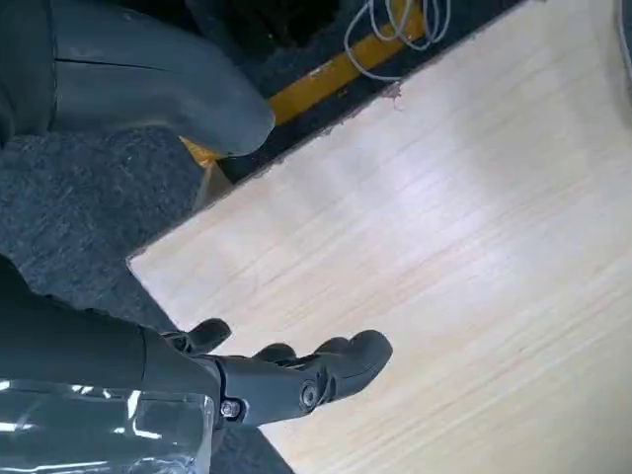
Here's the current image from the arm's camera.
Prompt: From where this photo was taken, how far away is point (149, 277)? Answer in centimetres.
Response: 18.0 cm

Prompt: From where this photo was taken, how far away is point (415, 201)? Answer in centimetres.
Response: 18.7 cm

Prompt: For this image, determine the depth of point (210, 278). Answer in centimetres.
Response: 18.4 cm

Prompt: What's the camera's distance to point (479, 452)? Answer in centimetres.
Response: 25.1 cm

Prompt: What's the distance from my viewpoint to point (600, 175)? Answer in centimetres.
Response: 19.7 cm

